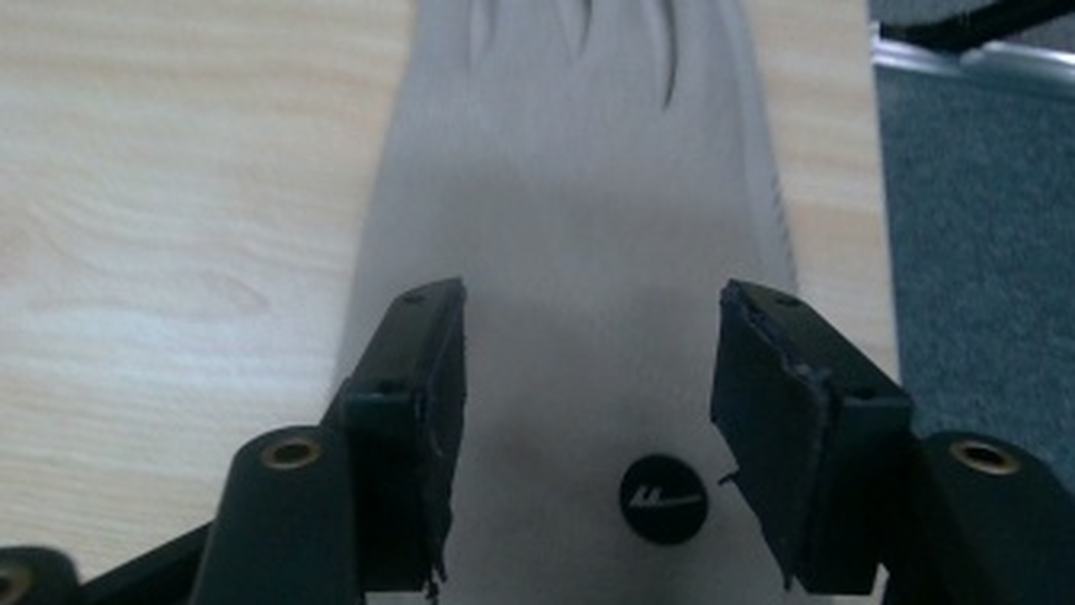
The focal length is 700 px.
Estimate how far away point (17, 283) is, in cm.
14.1
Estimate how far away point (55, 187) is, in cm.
15.2
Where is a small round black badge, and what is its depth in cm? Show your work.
Location: (663, 497)
Opposite edges: (665, 456), (665, 545)
Apparent size = 545 - 456 = 89 px
Actual size ≈ 1.6 cm
Distance = focal length · actual size / apparent size = 700 · 1.6 / 89 = 12.6 cm
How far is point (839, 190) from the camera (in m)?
0.157
